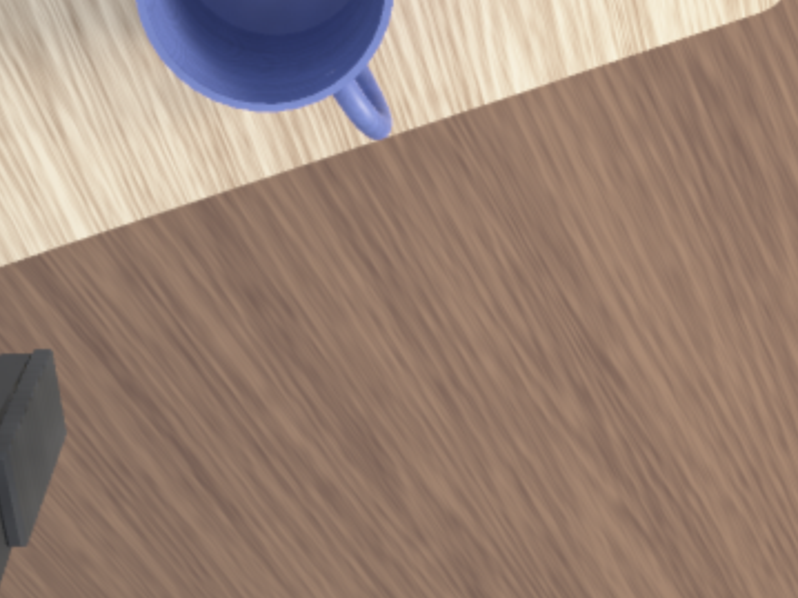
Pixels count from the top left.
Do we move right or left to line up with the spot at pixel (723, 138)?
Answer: Right
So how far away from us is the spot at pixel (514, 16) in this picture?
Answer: 18.0 inches
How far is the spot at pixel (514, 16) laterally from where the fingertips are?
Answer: Right: 2.7 inches
